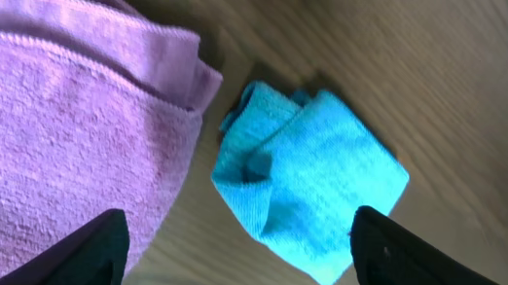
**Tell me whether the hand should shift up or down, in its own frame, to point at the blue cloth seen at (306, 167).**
down

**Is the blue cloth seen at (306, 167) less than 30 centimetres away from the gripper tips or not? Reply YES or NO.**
YES

